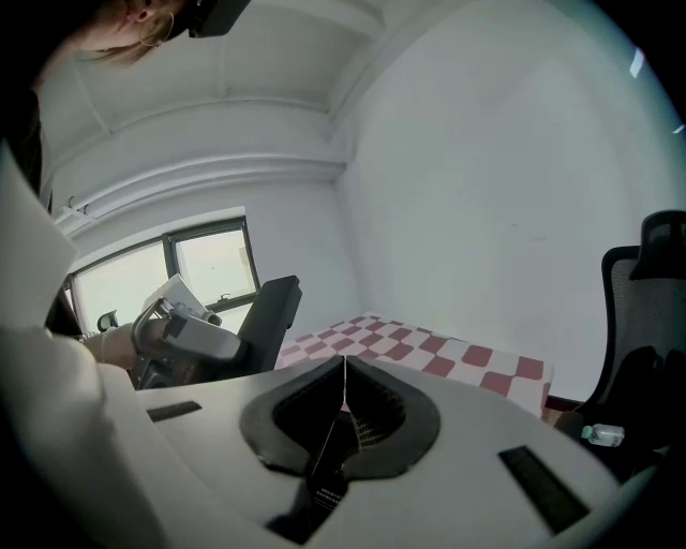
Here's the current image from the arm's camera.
How far off is the checked tablecloth near x=428, y=349 from whoever took this picture?
1: 0.72 meters 2: 0.44 meters
2

What depth does the camera see the spot at pixel x=301, y=161 at?
1: 2.11 meters 2: 3.32 meters 3: 1.34 meters
3

For the spot at pixel x=385, y=345 and the spot at pixel x=385, y=211, whose distance to the camera is larger?
1: the spot at pixel x=385, y=345 2: the spot at pixel x=385, y=211
2

Depth to the spot at pixel x=319, y=173, please.
1: 1.52 meters 2: 0.75 meters
1

Find the distance between the spot at pixel x=463, y=160 and the camera.
1: 0.65 meters 2: 0.31 meters 3: 1.39 meters 4: 0.14 meters
1

Checking: how far is the spot at pixel x=416, y=317 from my camera right now?
1: 0.61 meters 2: 0.30 meters 3: 0.14 meters 4: 1.26 meters
4

Please tell me the depth of the spot at pixel x=233, y=287 as seen from the camera.
1: 4.45 meters 2: 7.49 meters 3: 1.57 meters 4: 2.65 meters
3

How far is the spot at pixel x=416, y=317 from the checked tablecloth near x=428, y=349?
1: 0.90 meters 2: 0.60 meters
1

